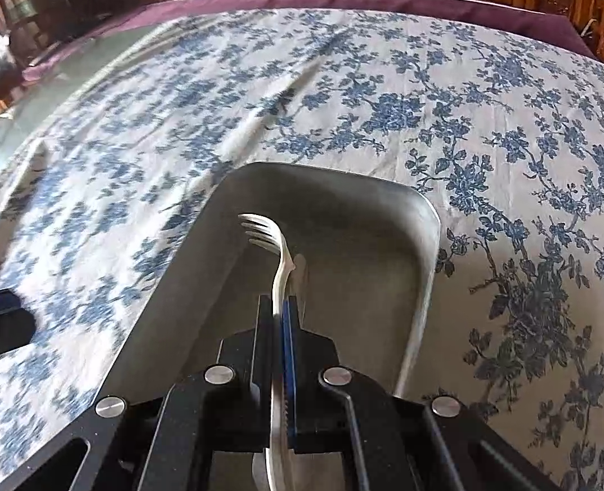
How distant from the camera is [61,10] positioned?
1020 mm

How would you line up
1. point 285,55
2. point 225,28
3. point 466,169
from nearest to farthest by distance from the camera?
point 466,169, point 285,55, point 225,28

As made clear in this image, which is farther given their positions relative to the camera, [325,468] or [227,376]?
[325,468]

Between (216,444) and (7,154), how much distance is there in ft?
1.86

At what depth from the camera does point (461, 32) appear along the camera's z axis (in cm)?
38.9

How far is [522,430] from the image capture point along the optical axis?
14.1 centimetres

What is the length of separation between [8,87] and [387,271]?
1814 millimetres

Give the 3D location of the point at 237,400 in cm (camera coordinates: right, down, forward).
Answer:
(-1.5, 3.8, 7.9)

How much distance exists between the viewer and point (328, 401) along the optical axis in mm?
79

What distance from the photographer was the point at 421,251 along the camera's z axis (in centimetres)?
19.4

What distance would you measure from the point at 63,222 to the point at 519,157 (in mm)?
411

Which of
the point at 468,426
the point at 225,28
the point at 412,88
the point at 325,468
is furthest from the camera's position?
the point at 225,28

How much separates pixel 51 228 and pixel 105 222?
71 millimetres

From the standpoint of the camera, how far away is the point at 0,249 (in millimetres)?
259

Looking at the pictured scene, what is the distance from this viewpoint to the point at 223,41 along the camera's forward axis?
43.7 cm

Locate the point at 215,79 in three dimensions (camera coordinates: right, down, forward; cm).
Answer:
(-10.1, -19.6, 37.0)

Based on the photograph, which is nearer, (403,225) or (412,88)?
(403,225)

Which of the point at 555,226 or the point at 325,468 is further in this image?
the point at 555,226

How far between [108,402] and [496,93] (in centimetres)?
39.4

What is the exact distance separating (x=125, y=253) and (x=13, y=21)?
1751 mm

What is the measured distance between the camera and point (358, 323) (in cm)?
19.1

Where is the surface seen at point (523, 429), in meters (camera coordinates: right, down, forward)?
(0.122, 0.102, 0.141)

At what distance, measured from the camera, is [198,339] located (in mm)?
193
